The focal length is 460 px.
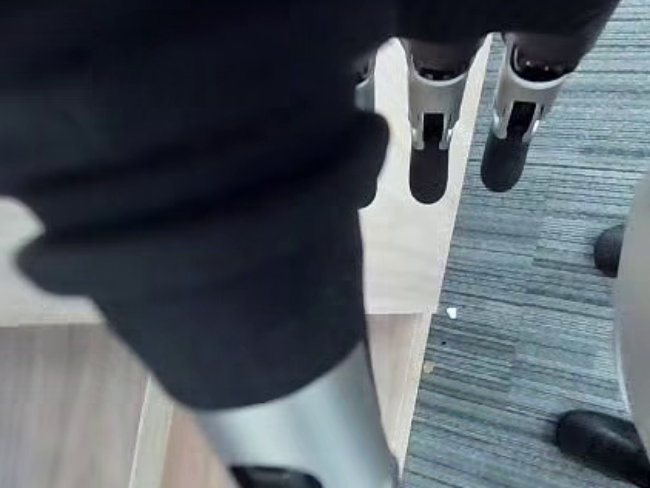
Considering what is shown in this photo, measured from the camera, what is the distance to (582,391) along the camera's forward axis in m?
0.526

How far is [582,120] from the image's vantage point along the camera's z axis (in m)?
0.575

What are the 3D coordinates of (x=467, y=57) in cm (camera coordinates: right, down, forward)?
(3.7, -4.8, 12.4)

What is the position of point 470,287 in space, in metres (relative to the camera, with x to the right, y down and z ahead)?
(0.196, 0.058, 0.610)

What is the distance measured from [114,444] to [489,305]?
0.488 metres

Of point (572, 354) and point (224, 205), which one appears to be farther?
point (572, 354)

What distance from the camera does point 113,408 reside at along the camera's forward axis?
0.227 metres

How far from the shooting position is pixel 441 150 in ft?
0.564

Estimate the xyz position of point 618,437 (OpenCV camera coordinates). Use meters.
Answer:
(0.340, 0.224, 0.488)

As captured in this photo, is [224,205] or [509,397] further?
[509,397]

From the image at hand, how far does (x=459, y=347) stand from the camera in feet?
1.985

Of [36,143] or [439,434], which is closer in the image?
[36,143]

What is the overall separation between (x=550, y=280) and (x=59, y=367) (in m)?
0.526

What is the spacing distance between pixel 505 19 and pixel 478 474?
627 millimetres

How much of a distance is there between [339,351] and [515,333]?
57.5 centimetres

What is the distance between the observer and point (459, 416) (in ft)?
1.940

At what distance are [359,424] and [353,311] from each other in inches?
0.66

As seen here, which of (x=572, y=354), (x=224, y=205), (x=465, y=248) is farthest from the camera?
(x=465, y=248)

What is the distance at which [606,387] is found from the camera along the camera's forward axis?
51.6 cm

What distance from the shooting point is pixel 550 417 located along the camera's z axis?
0.539 m

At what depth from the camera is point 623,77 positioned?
1.836ft

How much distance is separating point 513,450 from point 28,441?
20.61 inches

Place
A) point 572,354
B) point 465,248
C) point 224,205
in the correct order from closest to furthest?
point 224,205 < point 572,354 < point 465,248
